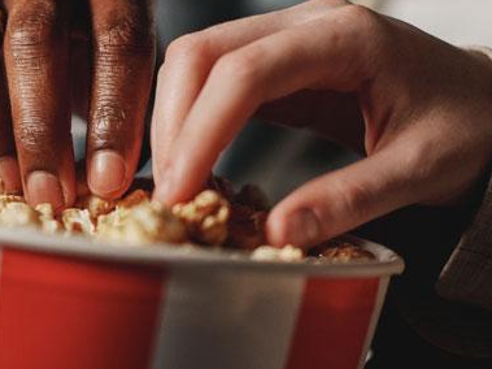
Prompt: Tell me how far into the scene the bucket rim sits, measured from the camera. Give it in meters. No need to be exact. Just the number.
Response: 0.39

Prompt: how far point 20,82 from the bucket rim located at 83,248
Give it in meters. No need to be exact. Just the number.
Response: 0.09

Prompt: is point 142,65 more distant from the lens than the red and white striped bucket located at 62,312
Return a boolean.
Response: true

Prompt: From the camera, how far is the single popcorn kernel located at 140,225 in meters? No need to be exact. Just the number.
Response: 0.42

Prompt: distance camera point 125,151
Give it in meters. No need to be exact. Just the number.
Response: 0.47

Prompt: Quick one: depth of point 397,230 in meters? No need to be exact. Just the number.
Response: 0.52

